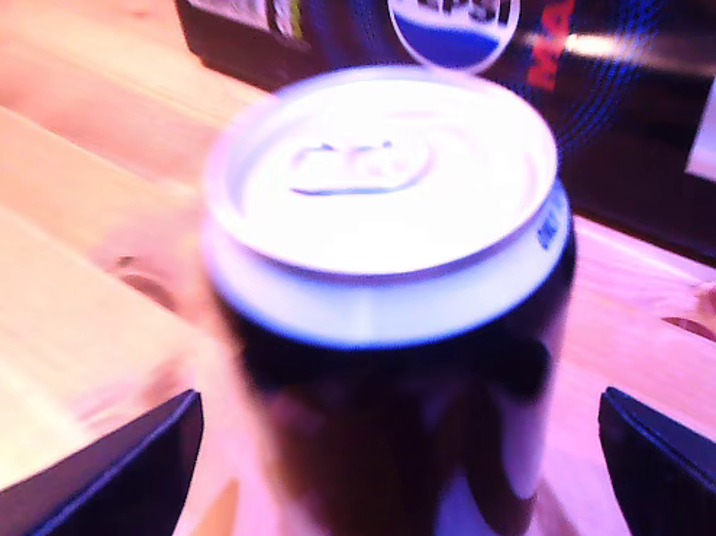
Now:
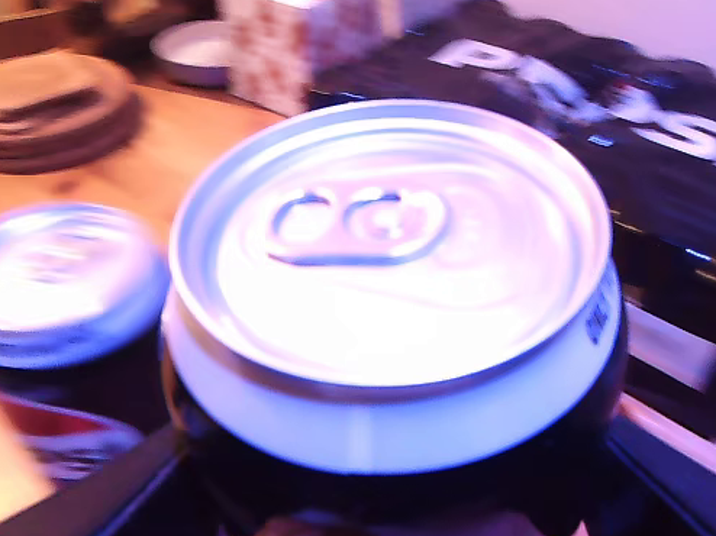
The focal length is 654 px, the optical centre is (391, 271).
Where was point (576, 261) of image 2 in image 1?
moved
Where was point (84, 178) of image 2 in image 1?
out of view
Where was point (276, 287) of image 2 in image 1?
moved
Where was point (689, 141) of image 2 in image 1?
out of view
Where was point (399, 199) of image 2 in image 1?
moved
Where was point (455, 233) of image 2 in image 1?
moved
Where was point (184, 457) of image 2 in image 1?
on the gripper
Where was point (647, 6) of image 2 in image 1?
out of view
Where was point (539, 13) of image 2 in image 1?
out of view
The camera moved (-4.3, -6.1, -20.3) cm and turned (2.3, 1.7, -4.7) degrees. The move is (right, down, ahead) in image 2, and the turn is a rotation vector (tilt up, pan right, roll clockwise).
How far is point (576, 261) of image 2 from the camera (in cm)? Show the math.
In image 1: it moved, so can't triangulate
Estimated depth ≈ 7.5 cm
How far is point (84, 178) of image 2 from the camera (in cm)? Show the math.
In image 1: out of view, so can't triangulate
Estimated depth ≈ 61.0 cm
